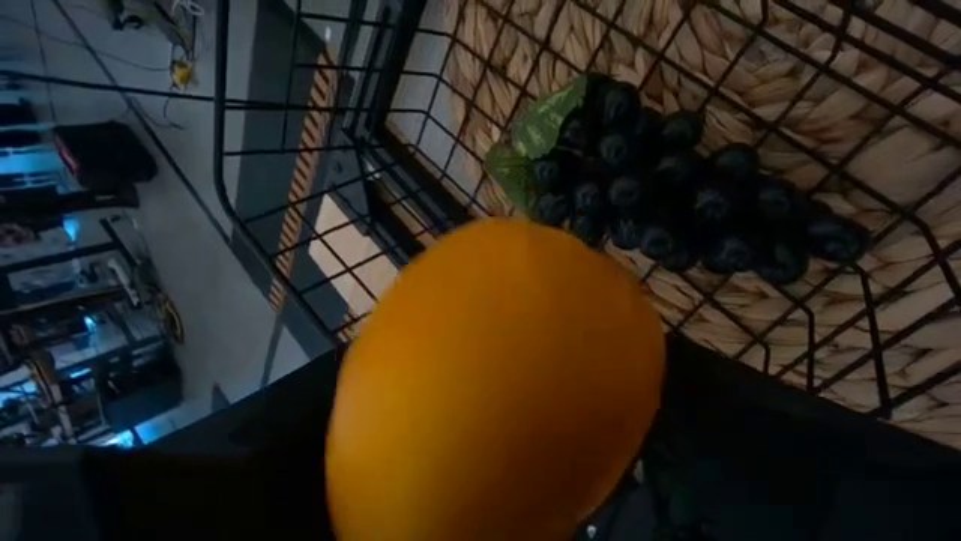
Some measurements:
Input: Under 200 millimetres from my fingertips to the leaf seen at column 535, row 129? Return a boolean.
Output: true
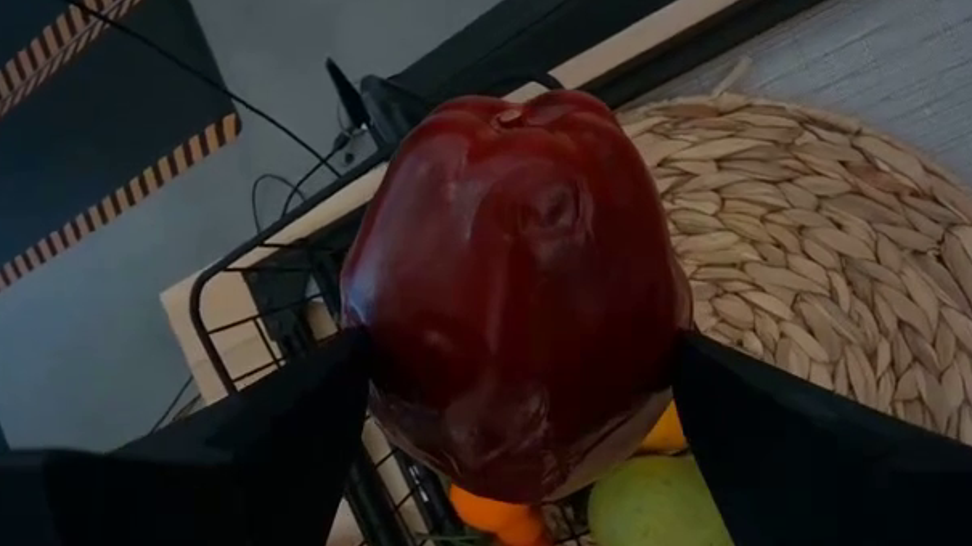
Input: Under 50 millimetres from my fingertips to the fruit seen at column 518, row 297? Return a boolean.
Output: true
